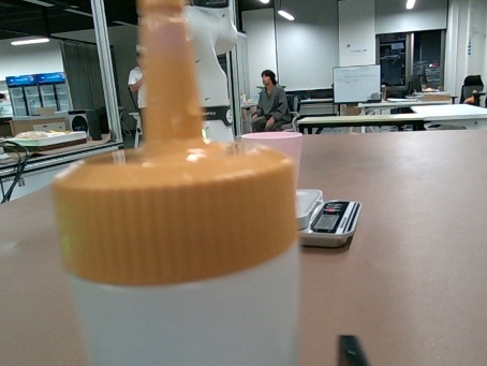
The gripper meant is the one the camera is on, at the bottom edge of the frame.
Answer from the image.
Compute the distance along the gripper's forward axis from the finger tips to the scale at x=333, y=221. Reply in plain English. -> Along the gripper's pointing direction, the scale lies ahead of the fingertips by 33.3 centimeters.
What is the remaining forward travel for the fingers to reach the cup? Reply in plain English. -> For the fingertips to be even with the cup, the arm must advance 34.9 centimeters.
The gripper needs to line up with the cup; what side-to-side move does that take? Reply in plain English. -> Laterally, the cup lies away from the gripper tips by 3.4 centimeters to the right.
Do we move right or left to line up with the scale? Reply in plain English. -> The scale is positioned to the gripper's right.
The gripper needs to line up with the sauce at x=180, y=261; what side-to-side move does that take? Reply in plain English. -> Laterally, the sauce lies away from the gripper tips by 0.9 centimeters to the left.
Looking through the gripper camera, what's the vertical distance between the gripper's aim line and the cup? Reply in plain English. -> The TCP, moving up or down in the tool frame to center on the cup, needs to go 8.5 centimeters up.
